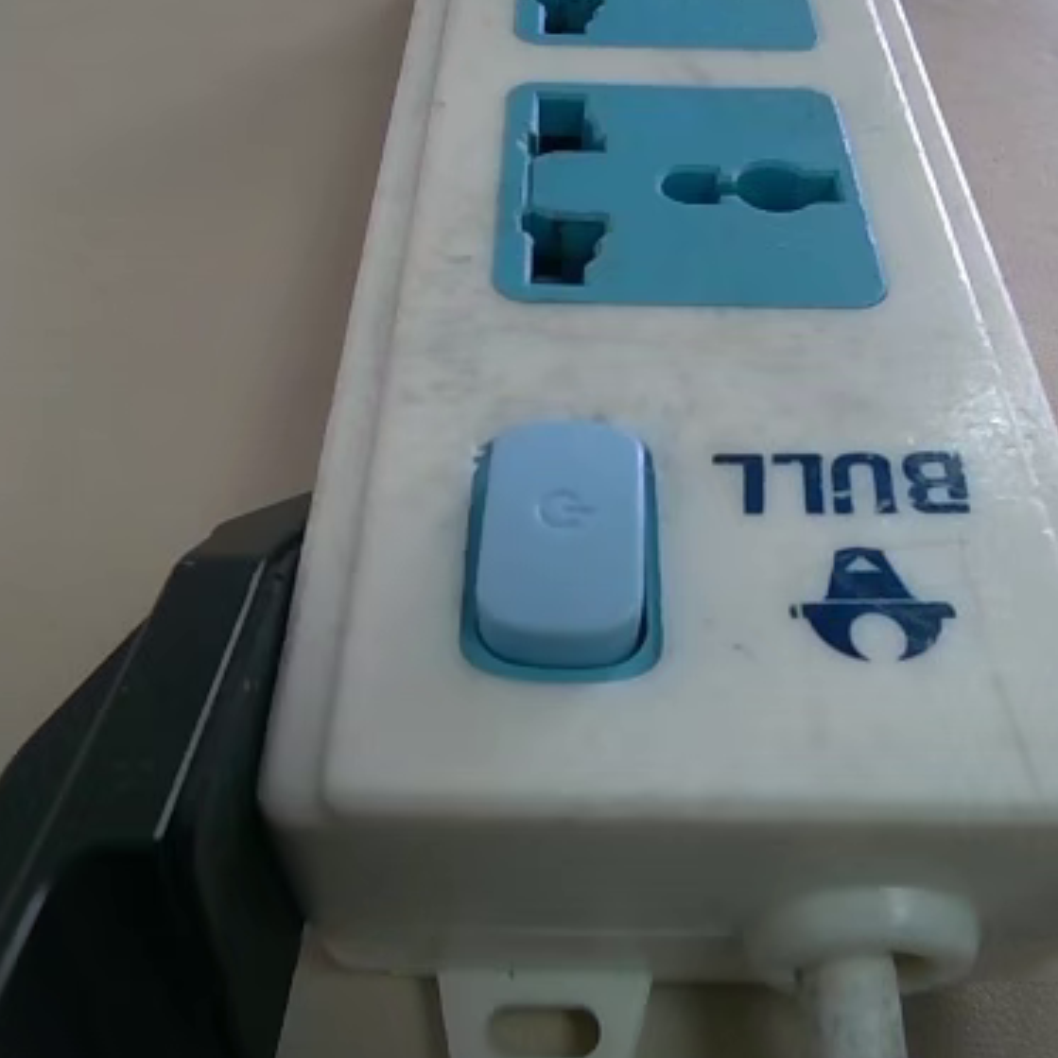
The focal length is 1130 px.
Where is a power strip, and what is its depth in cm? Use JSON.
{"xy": [710, 381], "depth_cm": 8.7}
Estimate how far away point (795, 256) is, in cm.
9.7
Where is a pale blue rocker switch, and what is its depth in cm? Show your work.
Location: (563, 546)
Edge pixels: (466, 550), (659, 550)
Size in the image = 659 - 466 = 193 px
Physical size ≈ 1.3 cm
Distance = focal length · physical size / size in the image = 1130 · 1.3 / 193 = 7.6 cm
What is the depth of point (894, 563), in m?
0.076
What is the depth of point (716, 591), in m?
0.075
